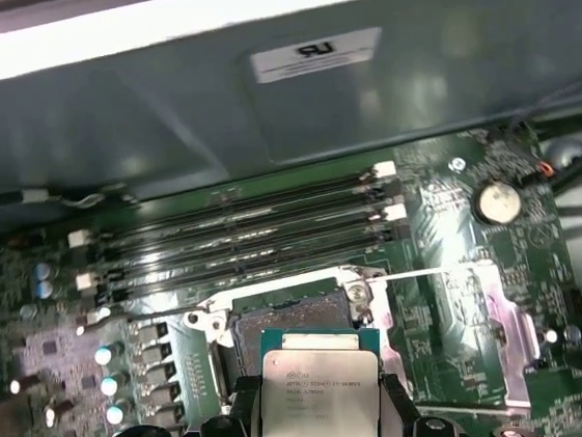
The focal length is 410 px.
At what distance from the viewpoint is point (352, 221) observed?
8.00 inches

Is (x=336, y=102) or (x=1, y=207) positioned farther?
(x=1, y=207)

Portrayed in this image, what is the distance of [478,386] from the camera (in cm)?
19.8

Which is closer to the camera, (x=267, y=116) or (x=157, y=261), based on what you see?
(x=267, y=116)

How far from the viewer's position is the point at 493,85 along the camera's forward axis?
0.509 ft

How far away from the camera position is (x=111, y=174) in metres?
0.167

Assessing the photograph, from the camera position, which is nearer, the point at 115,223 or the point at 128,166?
the point at 128,166

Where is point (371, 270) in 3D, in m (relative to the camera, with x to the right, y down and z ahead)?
(0.040, 0.026, 0.203)

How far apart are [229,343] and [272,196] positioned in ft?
0.246

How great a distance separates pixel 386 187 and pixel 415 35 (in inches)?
3.76

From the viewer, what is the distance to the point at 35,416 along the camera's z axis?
0.665 feet

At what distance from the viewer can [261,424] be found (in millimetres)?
148

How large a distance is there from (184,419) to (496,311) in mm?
153

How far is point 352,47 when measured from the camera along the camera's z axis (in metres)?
0.100

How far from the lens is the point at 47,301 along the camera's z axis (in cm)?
20.8

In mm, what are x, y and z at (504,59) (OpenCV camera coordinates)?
(68, -51, 131)

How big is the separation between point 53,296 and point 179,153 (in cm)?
11.4

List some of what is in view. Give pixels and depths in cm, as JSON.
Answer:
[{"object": "cover", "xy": [511, 338], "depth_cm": 15.6}, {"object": "cpu", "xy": [320, 389], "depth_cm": 14.8}]
